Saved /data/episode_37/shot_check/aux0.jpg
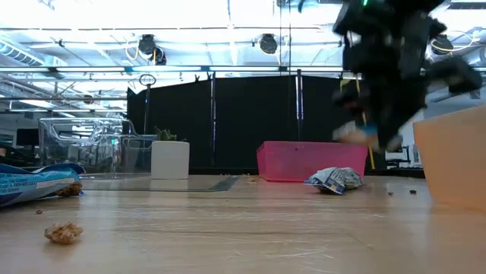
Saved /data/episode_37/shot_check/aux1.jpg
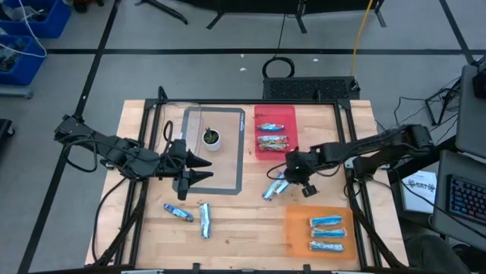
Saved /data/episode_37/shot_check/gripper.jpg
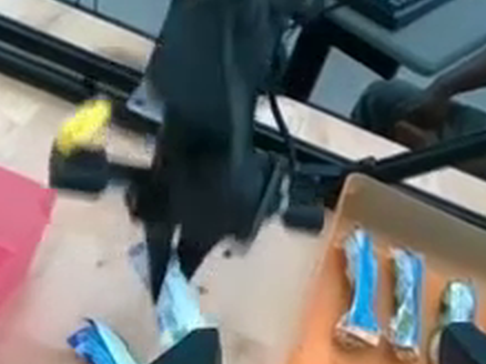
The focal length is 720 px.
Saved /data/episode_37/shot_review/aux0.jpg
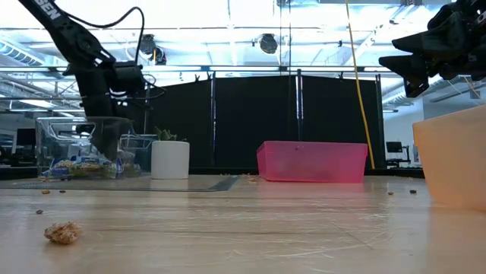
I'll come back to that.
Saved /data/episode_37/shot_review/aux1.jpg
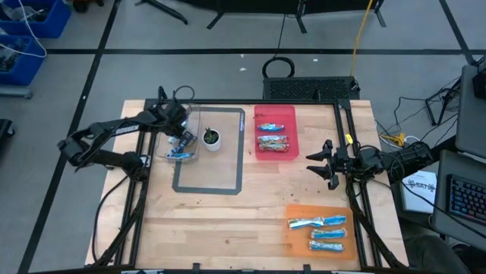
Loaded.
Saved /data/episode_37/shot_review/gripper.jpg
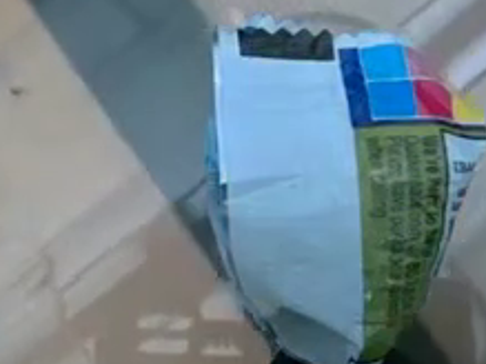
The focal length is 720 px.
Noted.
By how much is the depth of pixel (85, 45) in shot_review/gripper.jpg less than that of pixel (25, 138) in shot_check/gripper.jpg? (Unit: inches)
20.6
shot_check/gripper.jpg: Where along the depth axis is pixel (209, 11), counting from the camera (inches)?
14.1
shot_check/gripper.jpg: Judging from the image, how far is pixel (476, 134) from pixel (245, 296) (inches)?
10.5
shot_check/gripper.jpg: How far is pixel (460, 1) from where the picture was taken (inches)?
46.5
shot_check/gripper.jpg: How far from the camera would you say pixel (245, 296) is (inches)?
23.7
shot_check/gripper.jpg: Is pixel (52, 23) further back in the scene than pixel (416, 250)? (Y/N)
Y
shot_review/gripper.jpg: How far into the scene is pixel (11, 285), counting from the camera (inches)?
5.6
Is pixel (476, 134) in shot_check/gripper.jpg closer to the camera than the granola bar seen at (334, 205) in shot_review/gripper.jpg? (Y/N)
N
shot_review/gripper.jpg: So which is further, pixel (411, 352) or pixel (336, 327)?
pixel (411, 352)
